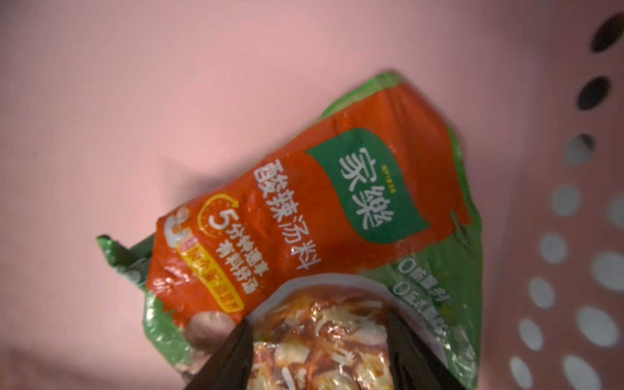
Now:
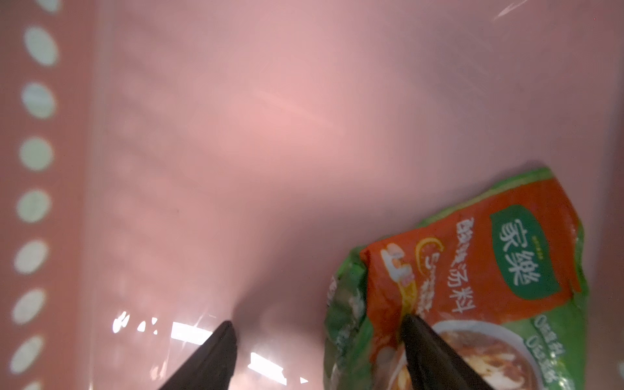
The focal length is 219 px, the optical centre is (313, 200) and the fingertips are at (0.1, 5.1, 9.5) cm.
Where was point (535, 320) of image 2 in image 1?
[398, 266]
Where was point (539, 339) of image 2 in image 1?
[411, 285]
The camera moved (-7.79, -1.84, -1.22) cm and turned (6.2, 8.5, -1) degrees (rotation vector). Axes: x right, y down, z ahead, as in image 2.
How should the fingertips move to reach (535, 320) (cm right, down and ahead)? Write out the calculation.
Match in image 1: (398, 266)
Lens distortion: small
Without the rotation = (398, 266) rotated by (-6.2, -8.5, 1) degrees = (364, 290)
Parallax in x = 364 - 535 = -171 px
Pixels from centre = 364 - 313 = 51 px
Depth = (focal length * move right - pixels from centre * move ahead) / parallax = (219 * (-7.79) - 51 * (-1.22)) / (-171) = (-1706.01 - (-62.22)) / (-171) = -1643.79 / (-171) = 9.6 cm
Right of the camera ≈ 9.7 cm
Down from the camera ≈ 5.0 cm
From the fingertips = (right, down, depth) - fingertips = (9.7, 5.0, 9.6) - (0.1, 5.1, 9.5) = (9.6, -0.1, 0.1) cm
Between the fingers? no
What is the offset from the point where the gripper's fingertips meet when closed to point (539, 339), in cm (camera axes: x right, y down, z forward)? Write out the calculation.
Match in image 1: (411, 285)
Lens distortion: small
Without the rotation = (411, 285) rotated by (-6.2, -8.5, 1) degrees = (376, 310)
Parallax in x = 376 - 539 = -163 px
Pixels from centre = 376 - 313 = 63 px
Depth = (focal length * move right - pixels from centre * move ahead) / parallax = (219 * (-7.79) - 63 * (-1.22)) / (-163) = (-1706.01 - (-76.86)) / (-163) = -1629.15 / (-163) = 10.0 cm
Right of the camera ≈ 10.4 cm
Down from the camera ≈ 6.0 cm
From the fingertips = (right, down, depth) - fingertips = (10.4, 6.0, 10.0) - (0.1, 5.1, 9.5) = (10.3, 0.9, 0.5) cm
Between the fingers? no
